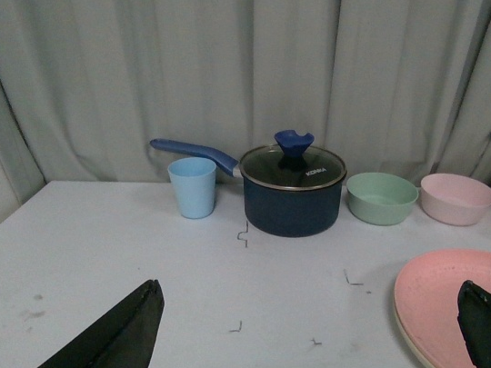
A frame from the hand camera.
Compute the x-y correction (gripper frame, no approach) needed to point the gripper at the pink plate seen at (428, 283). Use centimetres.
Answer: 19.7 cm right, then 25.1 cm down
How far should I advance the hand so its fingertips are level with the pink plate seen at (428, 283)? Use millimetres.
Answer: About 278 mm
